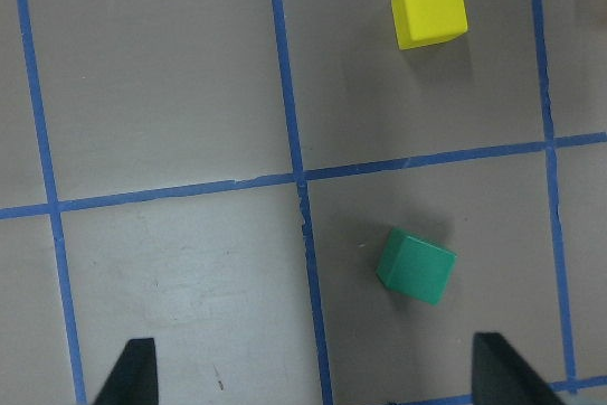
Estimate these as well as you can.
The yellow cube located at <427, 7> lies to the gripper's right.
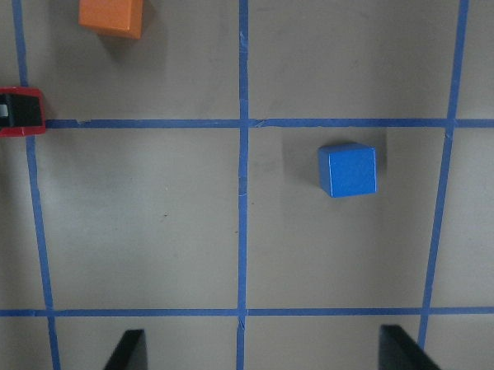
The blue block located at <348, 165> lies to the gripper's right.
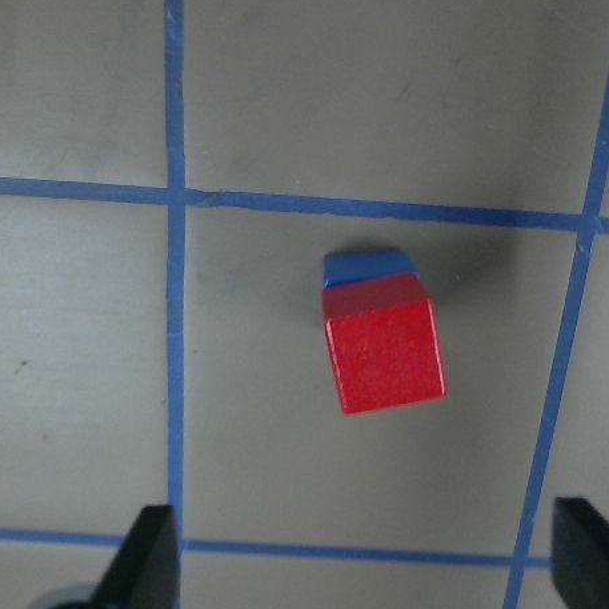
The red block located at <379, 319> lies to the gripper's right.
